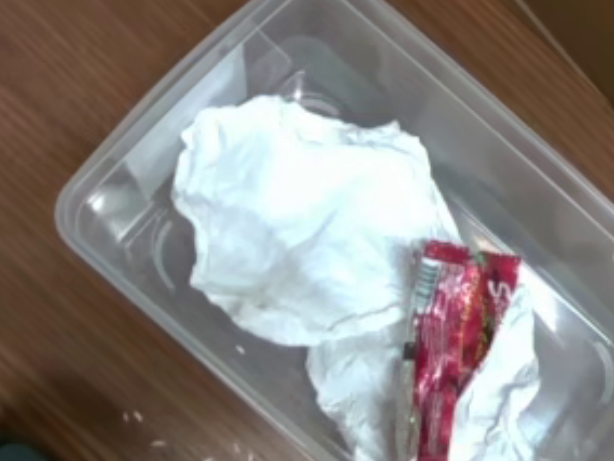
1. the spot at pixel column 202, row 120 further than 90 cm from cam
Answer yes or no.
no
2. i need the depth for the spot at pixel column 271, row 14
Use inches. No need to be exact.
14
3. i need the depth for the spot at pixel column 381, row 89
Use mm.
426
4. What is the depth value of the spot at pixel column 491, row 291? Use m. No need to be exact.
0.39
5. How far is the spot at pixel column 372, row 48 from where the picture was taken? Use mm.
388
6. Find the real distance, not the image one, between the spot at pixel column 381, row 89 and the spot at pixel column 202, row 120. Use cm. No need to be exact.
12
